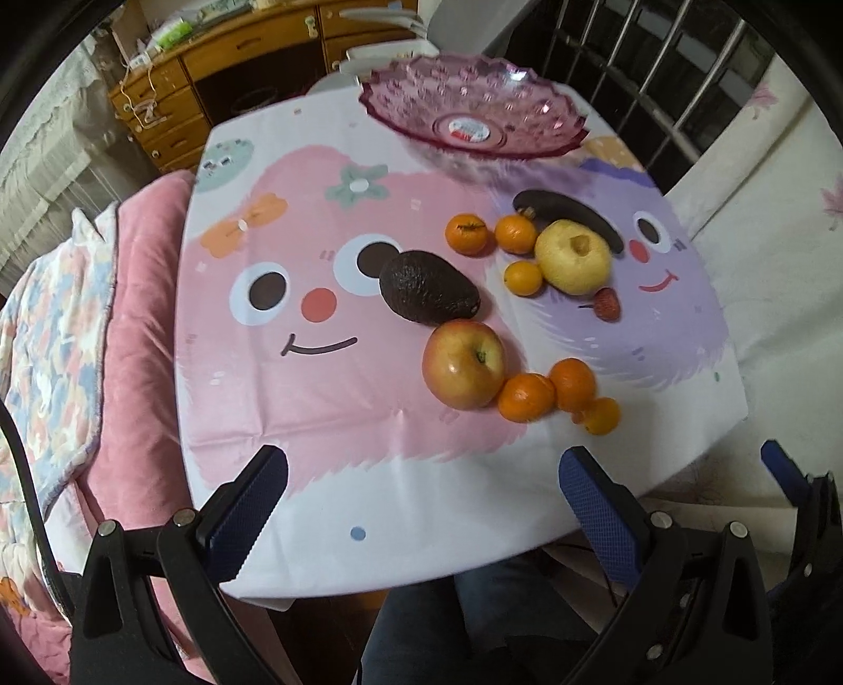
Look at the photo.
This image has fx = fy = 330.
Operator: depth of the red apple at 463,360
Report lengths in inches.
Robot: 8 in.
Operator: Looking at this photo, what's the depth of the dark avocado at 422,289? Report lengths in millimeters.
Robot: 234 mm.
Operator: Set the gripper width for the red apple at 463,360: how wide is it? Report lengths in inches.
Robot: 2 in.
